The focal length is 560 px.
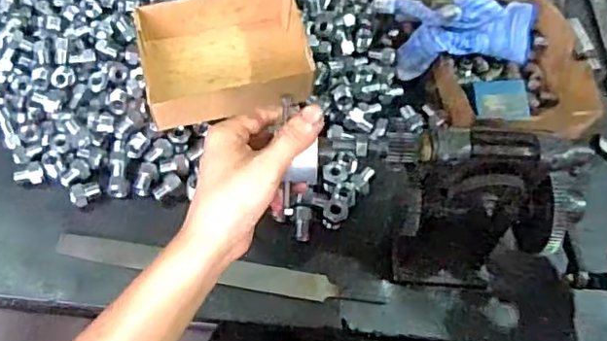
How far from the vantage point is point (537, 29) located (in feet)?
2.171

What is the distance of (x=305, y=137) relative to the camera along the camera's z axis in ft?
1.253

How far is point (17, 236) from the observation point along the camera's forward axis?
0.511 meters

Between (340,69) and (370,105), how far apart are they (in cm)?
5.5

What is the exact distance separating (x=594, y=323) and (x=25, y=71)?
594 millimetres

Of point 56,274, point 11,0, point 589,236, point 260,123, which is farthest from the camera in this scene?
point 11,0

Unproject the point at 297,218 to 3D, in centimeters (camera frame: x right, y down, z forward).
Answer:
(-0.9, 4.3, 53.1)

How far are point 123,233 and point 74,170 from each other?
0.265 ft

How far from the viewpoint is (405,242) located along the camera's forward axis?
0.540 m

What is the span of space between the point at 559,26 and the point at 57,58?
540 millimetres

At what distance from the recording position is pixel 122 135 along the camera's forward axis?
548 mm

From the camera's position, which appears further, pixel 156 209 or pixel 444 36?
pixel 444 36

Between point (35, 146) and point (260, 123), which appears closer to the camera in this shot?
point (260, 123)

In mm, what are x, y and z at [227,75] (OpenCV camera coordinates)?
(-80, -98, 571)

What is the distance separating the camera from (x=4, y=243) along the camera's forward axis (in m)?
0.509

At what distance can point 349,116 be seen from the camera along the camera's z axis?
0.579 m

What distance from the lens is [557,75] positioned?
0.649 metres

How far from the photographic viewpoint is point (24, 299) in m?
0.495

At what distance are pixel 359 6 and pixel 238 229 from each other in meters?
0.390

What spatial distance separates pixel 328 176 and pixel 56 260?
0.271 meters

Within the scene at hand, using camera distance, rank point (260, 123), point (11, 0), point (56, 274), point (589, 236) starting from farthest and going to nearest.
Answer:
point (11, 0), point (589, 236), point (56, 274), point (260, 123)

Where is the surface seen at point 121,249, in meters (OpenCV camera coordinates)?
(-0.175, 0.075, 0.521)

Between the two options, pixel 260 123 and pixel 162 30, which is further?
pixel 162 30
